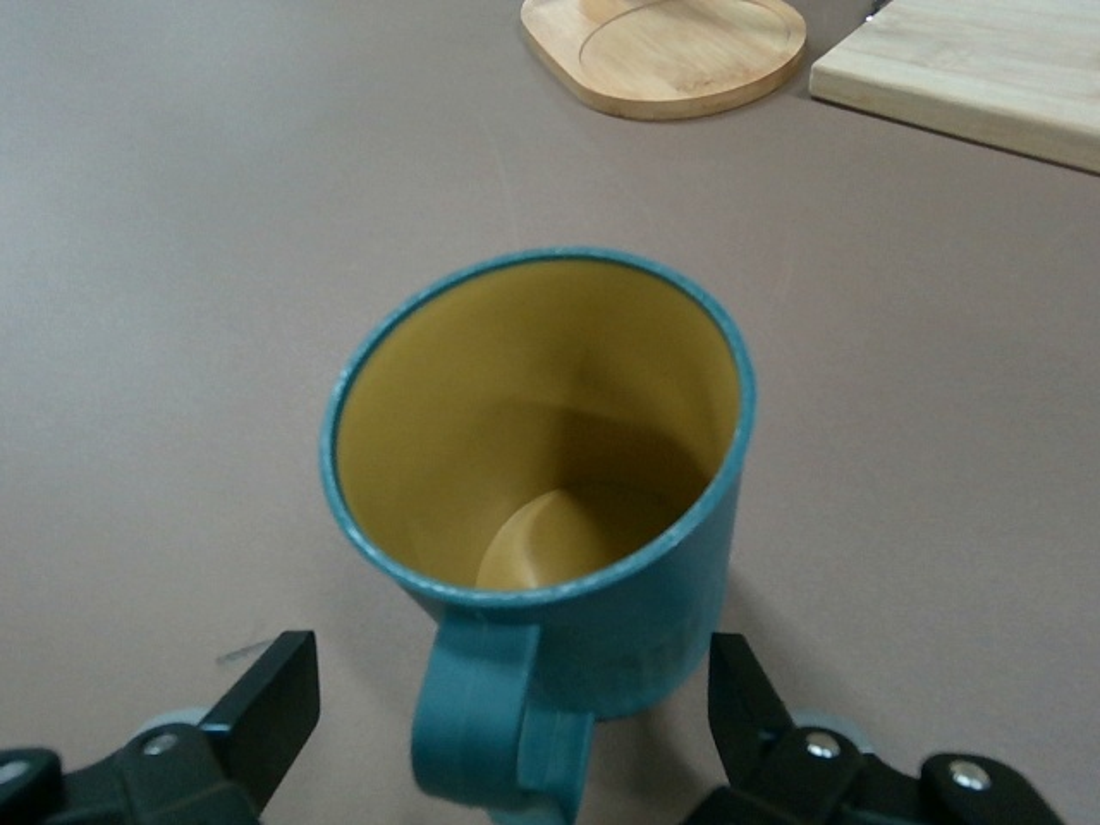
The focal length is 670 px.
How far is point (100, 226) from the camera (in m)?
0.387
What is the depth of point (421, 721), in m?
0.110
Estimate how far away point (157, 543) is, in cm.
24.1
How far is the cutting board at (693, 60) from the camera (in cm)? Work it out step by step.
Actual span ~ 15.2 cm
Edges: (542, 60), (800, 60)
Span in the image = 800 - 542 = 258 px
Depth = focal length * actual span / span in the image = 670 * 15.2 / 258 = 39.5 cm
